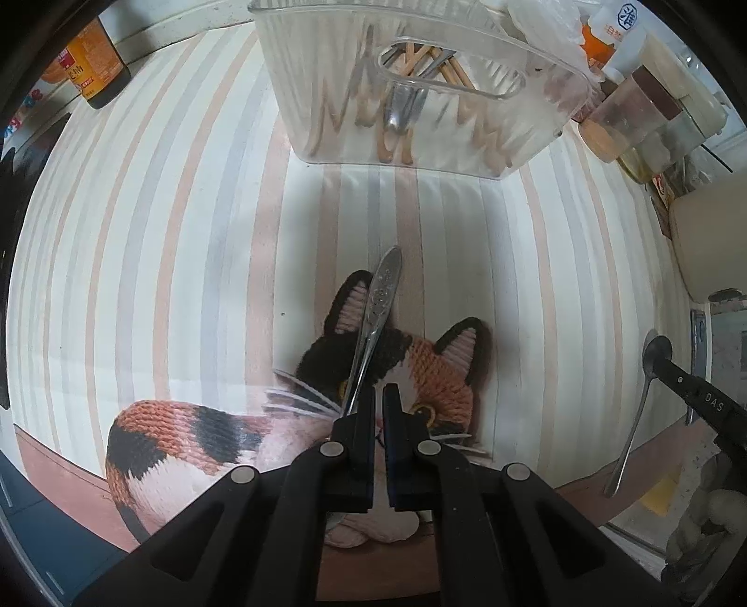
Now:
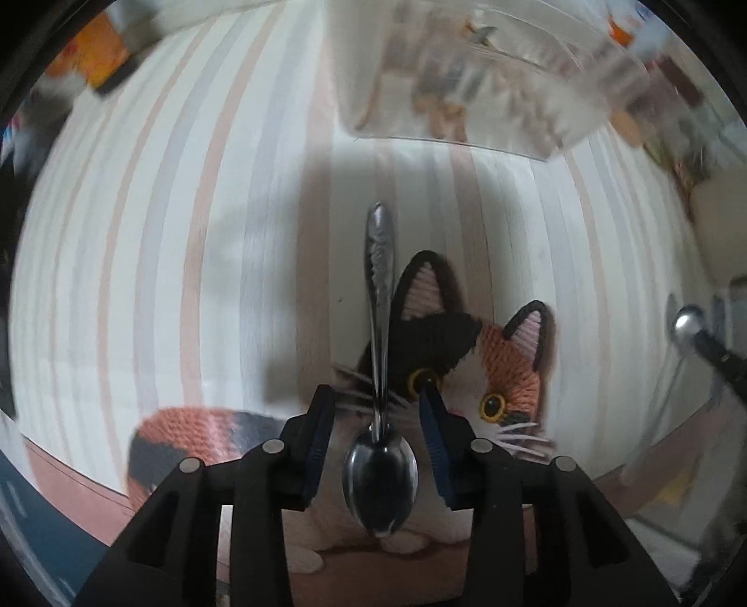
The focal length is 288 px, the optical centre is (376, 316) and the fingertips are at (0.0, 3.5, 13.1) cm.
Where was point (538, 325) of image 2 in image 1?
[473, 341]
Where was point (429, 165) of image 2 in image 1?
[373, 188]
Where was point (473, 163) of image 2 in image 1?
[417, 185]
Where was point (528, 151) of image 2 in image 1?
[478, 171]
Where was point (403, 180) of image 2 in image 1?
[346, 204]
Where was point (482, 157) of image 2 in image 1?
[428, 178]
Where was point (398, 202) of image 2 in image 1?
[339, 224]
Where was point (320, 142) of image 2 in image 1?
[276, 167]
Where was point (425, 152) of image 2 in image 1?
[370, 176]
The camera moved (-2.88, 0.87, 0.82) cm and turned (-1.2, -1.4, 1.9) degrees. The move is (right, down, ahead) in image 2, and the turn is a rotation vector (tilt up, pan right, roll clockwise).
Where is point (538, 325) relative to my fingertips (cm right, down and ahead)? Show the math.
In image 1: (473, 341)
Lens distortion: too large to triangulate
Depth: about 13.6 cm
Right of the camera: about 8.6 cm
Down from the camera: about 0.5 cm
Offset = (right, down, depth) - fingertips = (8.6, 0.5, 13.6) - (0.0, 3.5, 13.1) = (8.6, -3.0, 0.5) cm
Between the fingers? no
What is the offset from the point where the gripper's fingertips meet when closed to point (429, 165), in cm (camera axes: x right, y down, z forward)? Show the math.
In image 1: (373, 188)
Lens distortion: too large to triangulate
Depth: about 13.9 cm
Right of the camera: about 2.9 cm
Down from the camera: about -8.2 cm
Offset = (right, down, depth) - fingertips = (2.9, -8.2, 13.9) - (0.0, 3.5, 13.1) = (2.9, -11.7, 0.8) cm
Between the fingers? no
